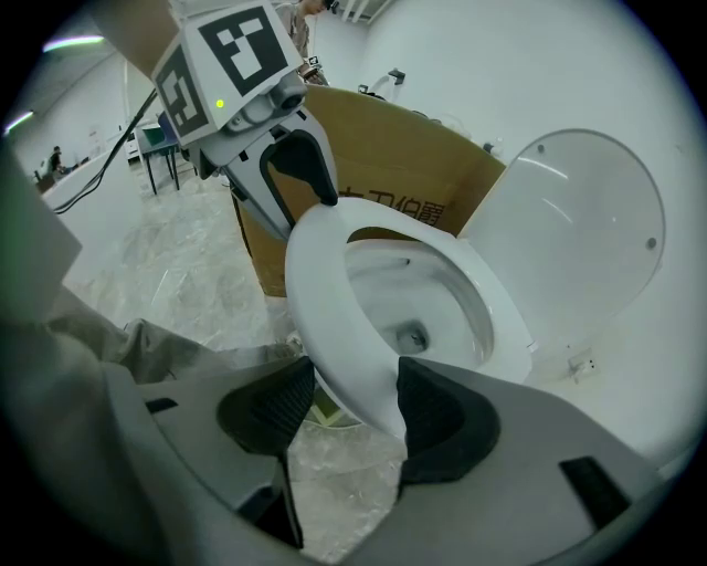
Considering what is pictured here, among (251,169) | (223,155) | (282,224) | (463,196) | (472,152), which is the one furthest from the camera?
(463,196)

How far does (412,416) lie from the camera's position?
6.7 cm

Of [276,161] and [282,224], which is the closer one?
[282,224]

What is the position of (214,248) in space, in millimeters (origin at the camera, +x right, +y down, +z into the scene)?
(-701, -157, 692)

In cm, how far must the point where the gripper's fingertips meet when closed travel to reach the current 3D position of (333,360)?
1.4

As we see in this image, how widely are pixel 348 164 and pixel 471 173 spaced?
0.331m

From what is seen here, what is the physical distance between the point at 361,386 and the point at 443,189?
1.605 ft

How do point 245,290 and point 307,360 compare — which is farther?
point 245,290

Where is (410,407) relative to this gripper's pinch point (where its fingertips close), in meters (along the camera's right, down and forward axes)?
(0.035, 0.012, -0.036)

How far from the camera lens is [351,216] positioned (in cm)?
17.8

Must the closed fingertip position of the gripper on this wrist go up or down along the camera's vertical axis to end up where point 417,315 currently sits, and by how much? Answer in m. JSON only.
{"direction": "down", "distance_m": 0.046}

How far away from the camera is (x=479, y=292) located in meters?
0.298

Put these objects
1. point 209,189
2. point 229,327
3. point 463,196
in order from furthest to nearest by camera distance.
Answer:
point 209,189 → point 229,327 → point 463,196

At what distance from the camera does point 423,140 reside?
0.931ft

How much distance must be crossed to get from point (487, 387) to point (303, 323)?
0.099m

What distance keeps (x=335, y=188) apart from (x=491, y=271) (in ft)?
1.194

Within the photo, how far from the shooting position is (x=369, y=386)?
9.1 cm

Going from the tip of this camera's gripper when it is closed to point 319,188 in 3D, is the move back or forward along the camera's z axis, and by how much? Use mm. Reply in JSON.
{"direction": "forward", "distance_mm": 75}

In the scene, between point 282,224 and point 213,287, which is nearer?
point 282,224

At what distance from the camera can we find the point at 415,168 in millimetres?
336

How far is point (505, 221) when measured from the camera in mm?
280

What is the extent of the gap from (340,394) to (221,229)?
1057mm

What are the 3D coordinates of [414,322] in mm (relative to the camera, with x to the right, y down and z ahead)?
(168, 120, 447)

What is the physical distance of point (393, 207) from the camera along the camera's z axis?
16.35 inches

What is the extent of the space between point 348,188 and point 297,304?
1.100 ft

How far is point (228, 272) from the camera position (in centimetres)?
64.1

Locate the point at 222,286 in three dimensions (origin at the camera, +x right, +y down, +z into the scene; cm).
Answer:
(-55.4, 3.1, 59.8)
